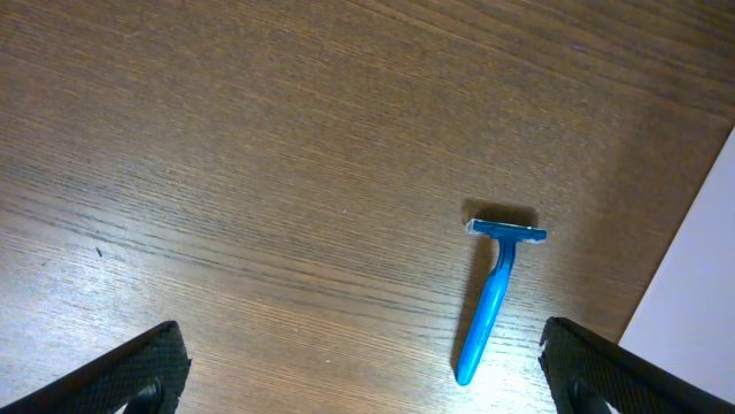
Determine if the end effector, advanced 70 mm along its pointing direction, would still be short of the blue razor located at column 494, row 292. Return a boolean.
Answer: True
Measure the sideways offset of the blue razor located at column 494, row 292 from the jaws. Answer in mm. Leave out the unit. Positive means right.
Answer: 72
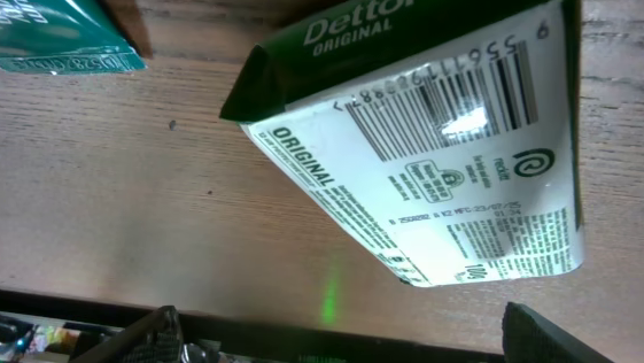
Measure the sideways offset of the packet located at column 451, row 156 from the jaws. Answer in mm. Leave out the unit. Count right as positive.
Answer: 21
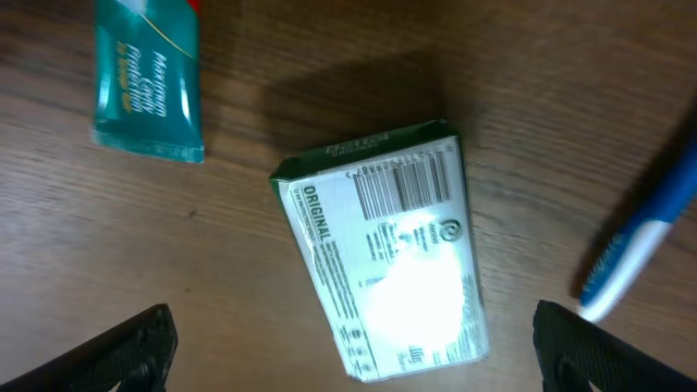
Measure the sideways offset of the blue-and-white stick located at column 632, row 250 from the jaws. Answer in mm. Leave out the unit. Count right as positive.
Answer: 102
